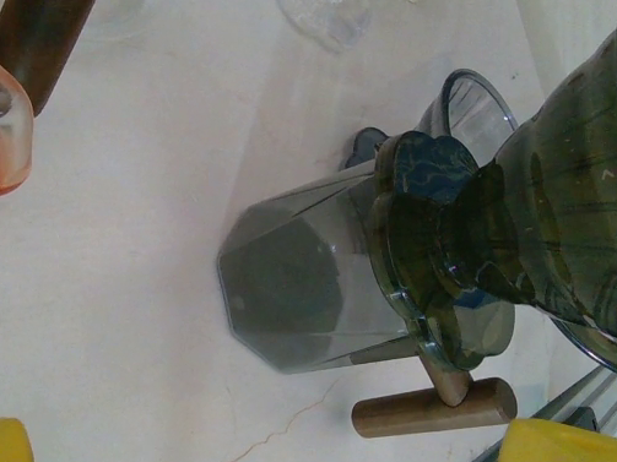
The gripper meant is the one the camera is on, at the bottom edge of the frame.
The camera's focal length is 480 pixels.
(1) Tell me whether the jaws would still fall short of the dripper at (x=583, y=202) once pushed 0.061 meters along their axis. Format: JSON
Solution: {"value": false}
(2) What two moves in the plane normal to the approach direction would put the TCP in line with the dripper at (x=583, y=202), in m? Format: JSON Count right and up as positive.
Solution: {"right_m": 0.078, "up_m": 0.034}
